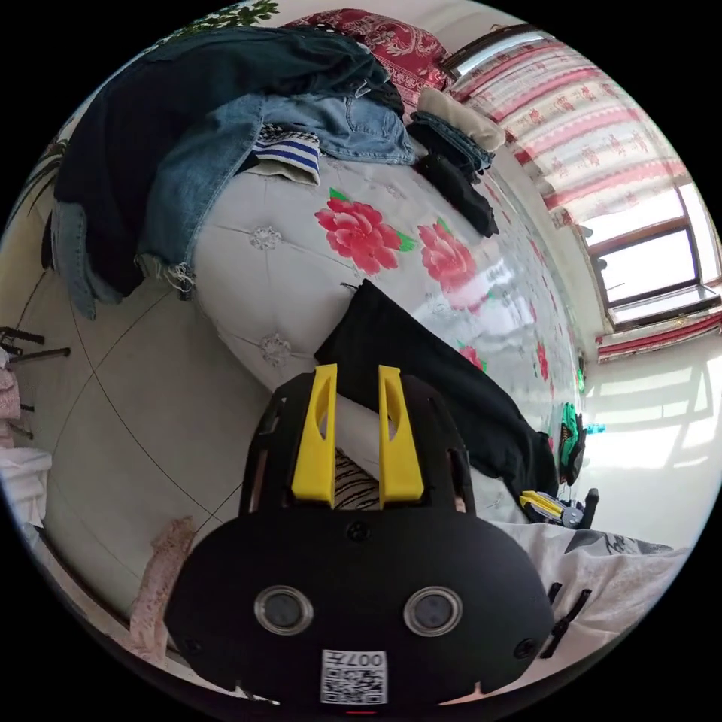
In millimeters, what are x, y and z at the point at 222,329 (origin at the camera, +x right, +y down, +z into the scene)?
(-160, -43, 205)

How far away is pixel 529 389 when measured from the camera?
494mm

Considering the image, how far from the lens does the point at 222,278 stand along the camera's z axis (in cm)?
18.2

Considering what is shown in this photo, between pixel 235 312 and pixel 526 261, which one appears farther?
pixel 526 261

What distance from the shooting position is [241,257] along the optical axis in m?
0.18

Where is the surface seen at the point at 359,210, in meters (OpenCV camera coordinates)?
(-0.006, -0.242, 0.276)

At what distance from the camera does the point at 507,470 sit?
34.4 centimetres

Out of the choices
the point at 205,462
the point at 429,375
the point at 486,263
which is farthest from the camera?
the point at 205,462

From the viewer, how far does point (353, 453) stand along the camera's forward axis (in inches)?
9.44

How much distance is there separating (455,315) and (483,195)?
0.92 metres

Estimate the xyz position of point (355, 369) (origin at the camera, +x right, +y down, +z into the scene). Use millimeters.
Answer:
(-9, 3, 225)

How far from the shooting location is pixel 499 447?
0.34 metres

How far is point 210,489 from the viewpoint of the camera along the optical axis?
76.1cm

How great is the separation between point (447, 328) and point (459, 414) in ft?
0.45

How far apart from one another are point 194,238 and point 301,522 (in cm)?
27.2

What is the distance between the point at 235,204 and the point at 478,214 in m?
0.60

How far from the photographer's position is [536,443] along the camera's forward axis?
0.45 meters

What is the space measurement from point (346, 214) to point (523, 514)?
0.83m

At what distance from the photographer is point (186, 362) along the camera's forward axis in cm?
80.1

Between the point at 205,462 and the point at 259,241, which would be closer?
the point at 259,241

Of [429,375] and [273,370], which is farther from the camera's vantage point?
[429,375]

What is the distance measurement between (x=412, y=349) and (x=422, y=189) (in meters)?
0.44

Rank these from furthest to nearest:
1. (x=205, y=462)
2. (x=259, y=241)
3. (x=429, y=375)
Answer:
(x=205, y=462)
(x=429, y=375)
(x=259, y=241)
